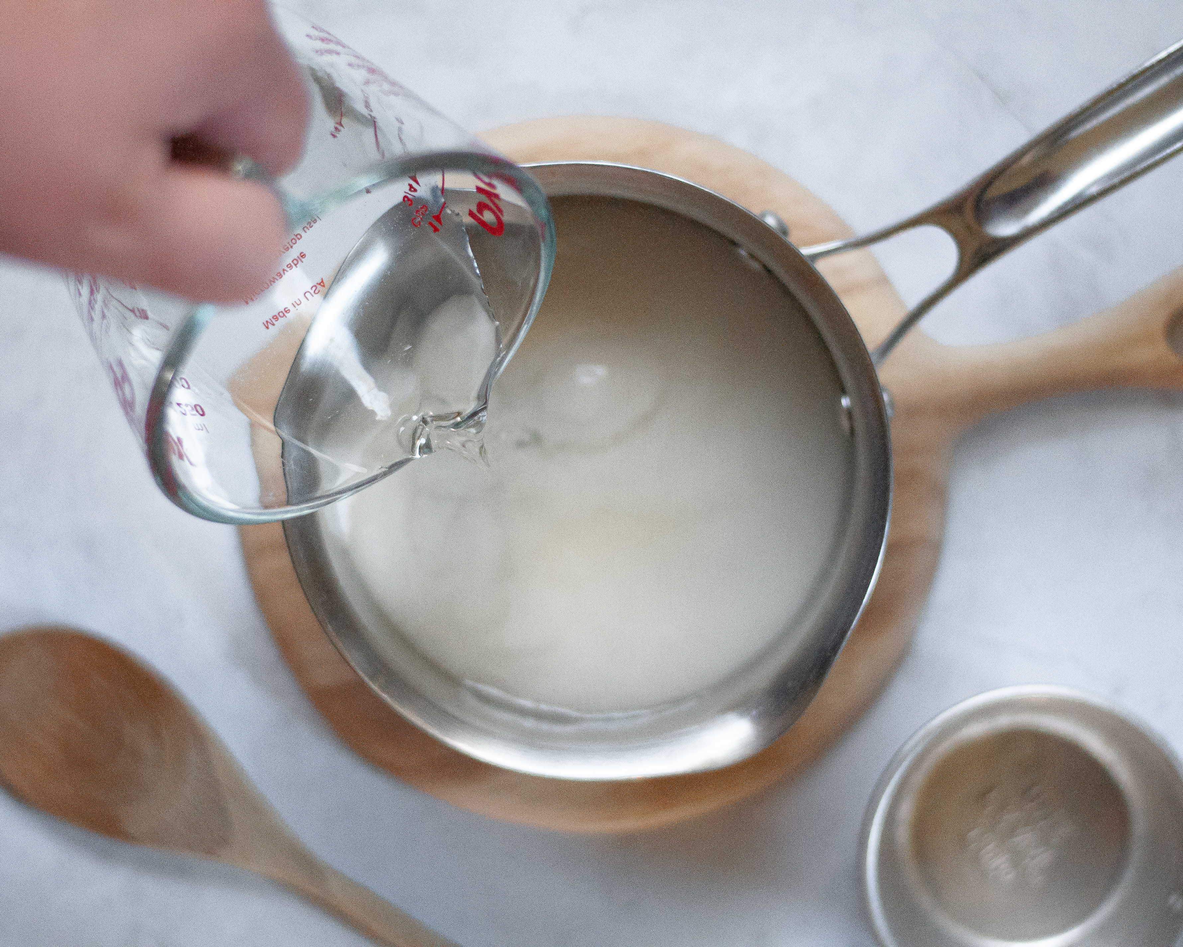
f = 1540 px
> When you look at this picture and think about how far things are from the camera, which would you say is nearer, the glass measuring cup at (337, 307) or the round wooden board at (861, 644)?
glass measuring cup
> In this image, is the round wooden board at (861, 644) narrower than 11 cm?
No
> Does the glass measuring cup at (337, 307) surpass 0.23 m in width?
No
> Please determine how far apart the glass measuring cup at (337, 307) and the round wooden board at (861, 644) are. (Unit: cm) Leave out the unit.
15.0
